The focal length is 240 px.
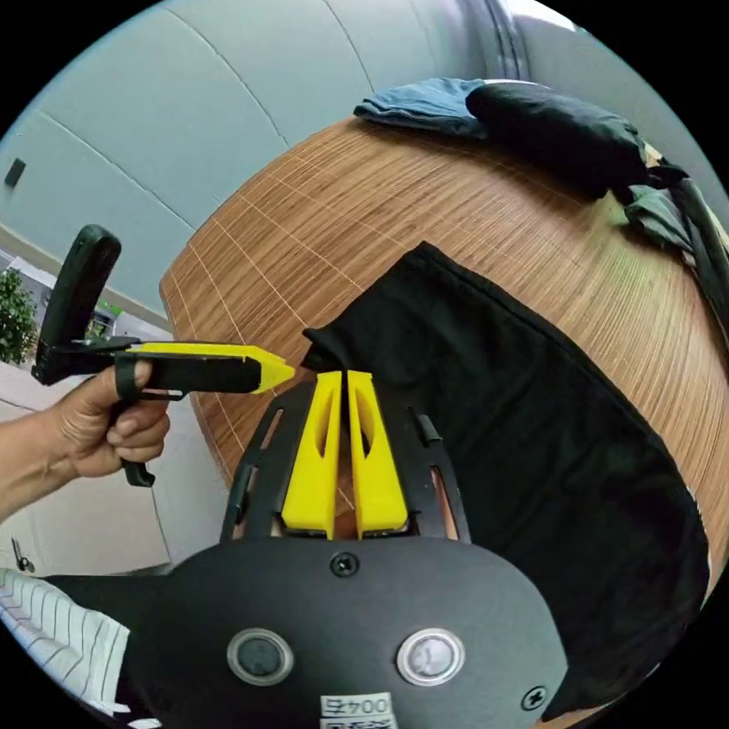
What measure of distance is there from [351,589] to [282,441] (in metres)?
0.05

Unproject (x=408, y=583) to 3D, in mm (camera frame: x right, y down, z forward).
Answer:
(11, 47, 37)

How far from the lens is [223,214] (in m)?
0.36

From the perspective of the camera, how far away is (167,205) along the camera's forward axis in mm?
525

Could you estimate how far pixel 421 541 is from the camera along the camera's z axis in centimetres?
4.5

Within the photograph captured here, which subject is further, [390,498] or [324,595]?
[390,498]

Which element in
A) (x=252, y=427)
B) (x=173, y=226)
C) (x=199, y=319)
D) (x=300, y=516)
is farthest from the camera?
(x=173, y=226)

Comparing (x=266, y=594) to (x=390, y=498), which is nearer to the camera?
(x=266, y=594)

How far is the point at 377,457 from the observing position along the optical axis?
0.243 feet

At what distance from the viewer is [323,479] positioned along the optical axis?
0.07 meters

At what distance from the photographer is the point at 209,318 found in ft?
0.93

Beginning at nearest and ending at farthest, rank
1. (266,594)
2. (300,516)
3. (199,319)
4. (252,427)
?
(266,594)
(300,516)
(252,427)
(199,319)

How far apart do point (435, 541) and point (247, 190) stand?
1.809 ft

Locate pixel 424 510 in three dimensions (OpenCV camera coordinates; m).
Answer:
(0.018, 0.041, 0.058)

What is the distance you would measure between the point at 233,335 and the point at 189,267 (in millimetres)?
227

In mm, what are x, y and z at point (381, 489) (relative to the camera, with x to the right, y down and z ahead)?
(6, 37, 64)

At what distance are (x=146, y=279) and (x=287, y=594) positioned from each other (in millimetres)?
1118

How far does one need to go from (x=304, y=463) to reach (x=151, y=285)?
1104 mm

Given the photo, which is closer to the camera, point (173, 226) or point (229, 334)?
point (229, 334)

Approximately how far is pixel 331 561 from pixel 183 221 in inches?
40.66

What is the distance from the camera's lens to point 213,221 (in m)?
0.36

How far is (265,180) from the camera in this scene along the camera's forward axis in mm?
350

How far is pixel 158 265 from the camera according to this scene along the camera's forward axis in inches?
25.97
